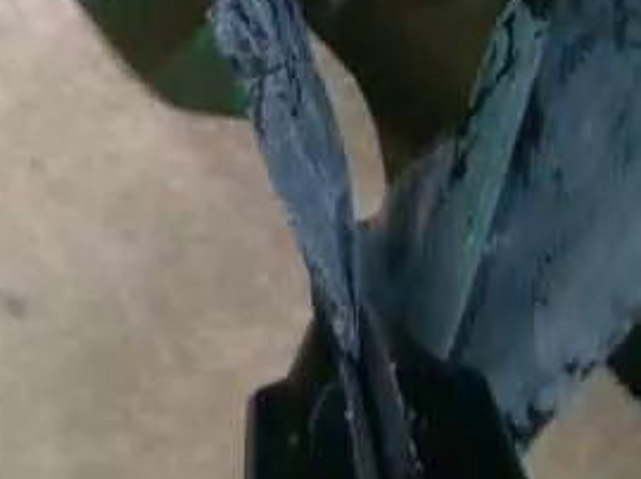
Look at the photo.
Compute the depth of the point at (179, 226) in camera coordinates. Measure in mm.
528 mm
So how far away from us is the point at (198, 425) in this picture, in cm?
45.5 cm
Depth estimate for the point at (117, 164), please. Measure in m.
0.543 m
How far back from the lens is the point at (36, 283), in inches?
18.9 in
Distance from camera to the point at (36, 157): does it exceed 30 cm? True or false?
true
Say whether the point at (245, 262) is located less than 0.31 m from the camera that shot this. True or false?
false
